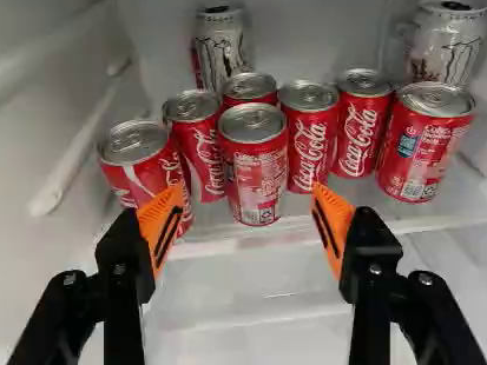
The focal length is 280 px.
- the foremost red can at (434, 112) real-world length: 4.3 in
